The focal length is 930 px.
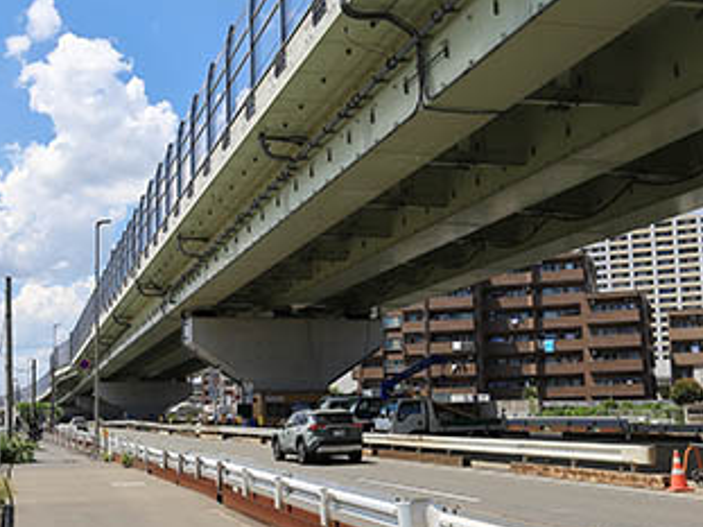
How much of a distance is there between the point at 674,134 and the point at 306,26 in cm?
761

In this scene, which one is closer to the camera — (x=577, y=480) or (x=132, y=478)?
(x=577, y=480)

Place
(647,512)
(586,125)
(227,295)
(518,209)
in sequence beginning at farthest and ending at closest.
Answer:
1. (227,295)
2. (518,209)
3. (586,125)
4. (647,512)

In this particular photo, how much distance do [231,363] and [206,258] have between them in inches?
515

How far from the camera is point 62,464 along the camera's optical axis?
3569cm

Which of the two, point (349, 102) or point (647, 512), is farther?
point (349, 102)

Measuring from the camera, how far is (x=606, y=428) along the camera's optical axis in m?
42.1

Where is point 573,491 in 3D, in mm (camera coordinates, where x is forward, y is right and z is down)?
(19209, 4395, 4598)

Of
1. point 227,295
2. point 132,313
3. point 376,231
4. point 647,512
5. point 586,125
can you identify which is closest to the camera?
point 647,512

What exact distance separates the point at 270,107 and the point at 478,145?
4.96 metres

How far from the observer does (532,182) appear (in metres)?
23.0

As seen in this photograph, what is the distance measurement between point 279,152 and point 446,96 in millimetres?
8295

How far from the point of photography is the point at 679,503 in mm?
16986

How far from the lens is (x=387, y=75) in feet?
62.9

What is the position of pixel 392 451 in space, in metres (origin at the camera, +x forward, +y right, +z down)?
(32.05, 1.36, 6.44)

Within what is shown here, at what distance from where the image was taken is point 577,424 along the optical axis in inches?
1758

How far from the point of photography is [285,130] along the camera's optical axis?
24011 millimetres

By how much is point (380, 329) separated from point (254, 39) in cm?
3330

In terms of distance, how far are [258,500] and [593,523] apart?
567cm

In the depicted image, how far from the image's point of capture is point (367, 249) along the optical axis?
34.4 metres

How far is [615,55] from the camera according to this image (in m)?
18.3

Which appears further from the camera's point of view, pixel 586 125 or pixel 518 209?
pixel 518 209

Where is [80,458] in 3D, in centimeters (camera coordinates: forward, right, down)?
(4214, -1274, 915)
